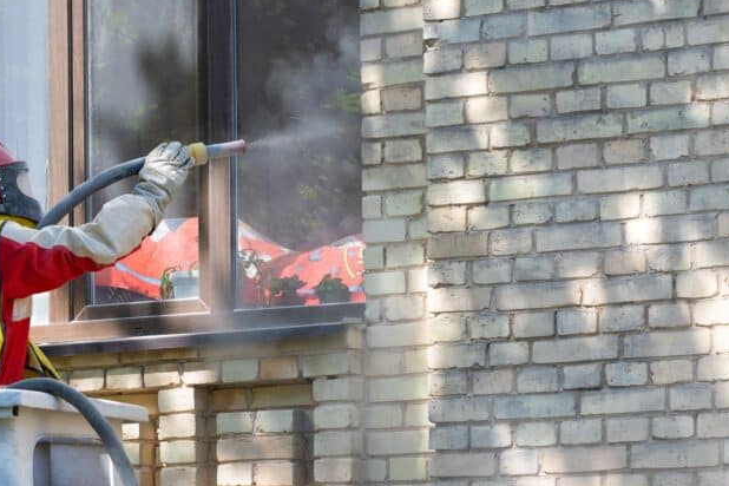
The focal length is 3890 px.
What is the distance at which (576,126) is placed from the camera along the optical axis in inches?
492

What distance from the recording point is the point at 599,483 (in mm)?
12213

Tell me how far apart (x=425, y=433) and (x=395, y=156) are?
979 mm

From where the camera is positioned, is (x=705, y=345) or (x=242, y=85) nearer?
(x=705, y=345)

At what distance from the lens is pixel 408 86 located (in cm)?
1344

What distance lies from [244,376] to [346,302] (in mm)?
445

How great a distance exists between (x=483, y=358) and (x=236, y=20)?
2.32 m

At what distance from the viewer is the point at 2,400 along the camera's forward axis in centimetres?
967

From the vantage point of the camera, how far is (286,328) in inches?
536

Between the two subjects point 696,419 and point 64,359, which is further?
point 64,359

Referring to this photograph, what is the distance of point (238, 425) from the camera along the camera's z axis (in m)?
13.8

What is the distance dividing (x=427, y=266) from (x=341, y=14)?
1.37 meters

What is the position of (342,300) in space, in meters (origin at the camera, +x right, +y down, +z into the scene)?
(-0.08, 0.20, 13.81)

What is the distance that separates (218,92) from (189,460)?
1.43 m

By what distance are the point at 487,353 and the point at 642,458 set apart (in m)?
0.77

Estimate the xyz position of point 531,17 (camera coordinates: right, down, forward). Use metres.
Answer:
(0.54, -0.74, 12.69)

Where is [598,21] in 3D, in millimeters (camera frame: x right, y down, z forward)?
(751, -710, 12496)

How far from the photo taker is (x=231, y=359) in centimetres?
1385

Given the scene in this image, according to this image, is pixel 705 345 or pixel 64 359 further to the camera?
pixel 64 359

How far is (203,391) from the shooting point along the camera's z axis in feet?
46.0

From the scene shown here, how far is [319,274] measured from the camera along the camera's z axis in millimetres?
13921
